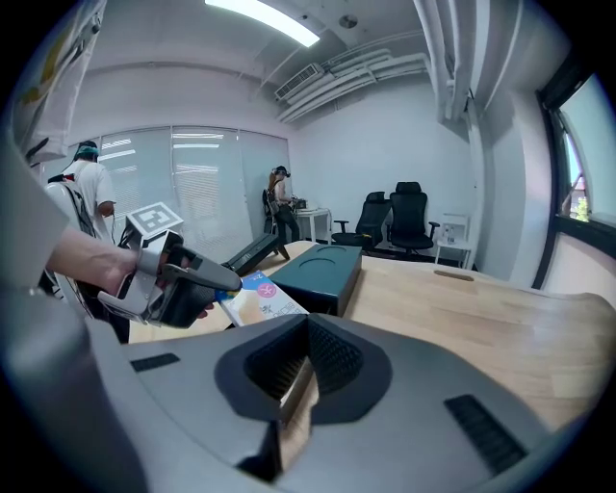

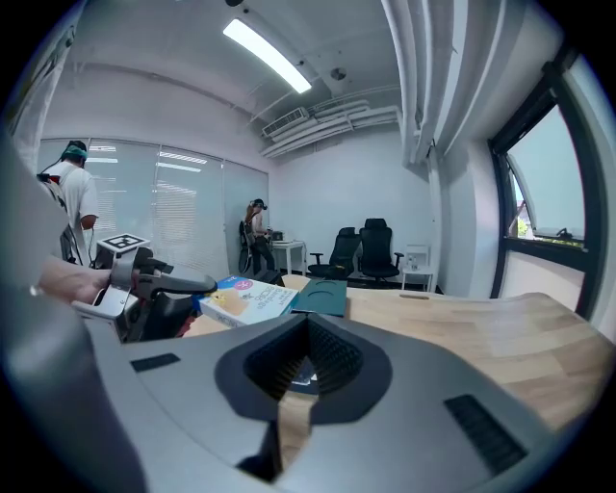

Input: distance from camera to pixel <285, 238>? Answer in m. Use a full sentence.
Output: Relative to the camera, pixel <285, 238> sits at a depth of 2.84 metres.
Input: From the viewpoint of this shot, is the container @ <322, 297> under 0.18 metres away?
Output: No.
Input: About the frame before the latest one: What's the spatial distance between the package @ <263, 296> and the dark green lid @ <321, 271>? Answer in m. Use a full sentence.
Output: The estimated distance from the dark green lid @ <321, 271> to the package @ <263, 296> is 0.12 metres.
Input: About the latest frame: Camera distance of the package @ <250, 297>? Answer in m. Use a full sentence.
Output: The photo places the package @ <250, 297> at a depth of 0.19 metres.
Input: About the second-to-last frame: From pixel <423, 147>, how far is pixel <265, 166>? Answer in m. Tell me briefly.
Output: Between pixel <423, 147> and pixel <265, 166>, the distance is 2.63 metres.
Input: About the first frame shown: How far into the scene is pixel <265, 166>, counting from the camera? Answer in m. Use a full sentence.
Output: Relative to the camera, pixel <265, 166> sits at a depth of 2.57 metres.
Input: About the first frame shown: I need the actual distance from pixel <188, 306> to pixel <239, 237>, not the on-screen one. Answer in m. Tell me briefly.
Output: The 3D distance between pixel <188, 306> and pixel <239, 237> comes to 2.60 metres.
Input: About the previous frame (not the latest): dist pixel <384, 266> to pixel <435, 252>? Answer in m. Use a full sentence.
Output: Taking depth into account, pixel <384, 266> and pixel <435, 252> are 2.06 metres apart.
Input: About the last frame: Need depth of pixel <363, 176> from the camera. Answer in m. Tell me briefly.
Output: The camera sees pixel <363, 176> at a depth of 2.29 metres.
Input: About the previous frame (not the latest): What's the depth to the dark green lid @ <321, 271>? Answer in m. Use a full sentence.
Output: The distance between the camera and the dark green lid @ <321, 271> comes out to 0.28 metres.
